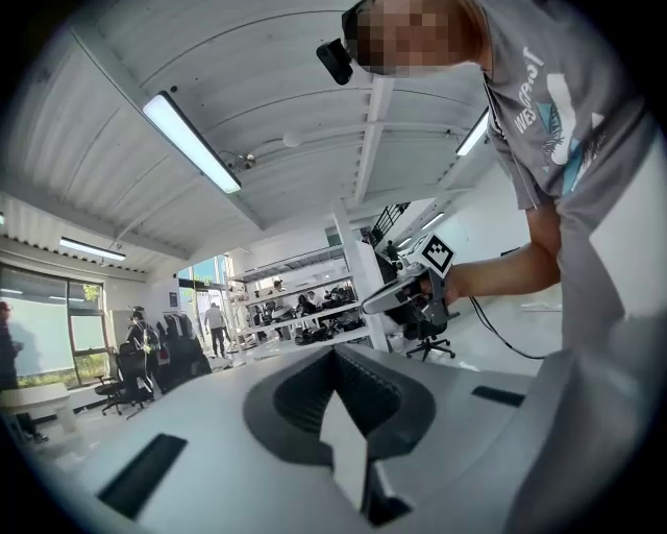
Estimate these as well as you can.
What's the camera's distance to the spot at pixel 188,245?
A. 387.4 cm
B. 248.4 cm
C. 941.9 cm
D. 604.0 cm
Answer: B
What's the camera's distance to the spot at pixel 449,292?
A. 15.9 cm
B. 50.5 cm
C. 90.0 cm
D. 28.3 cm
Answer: D
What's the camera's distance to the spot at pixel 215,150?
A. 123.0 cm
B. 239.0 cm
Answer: A
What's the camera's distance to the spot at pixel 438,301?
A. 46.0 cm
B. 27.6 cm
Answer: B
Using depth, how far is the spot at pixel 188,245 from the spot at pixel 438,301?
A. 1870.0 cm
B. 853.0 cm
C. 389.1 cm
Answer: C
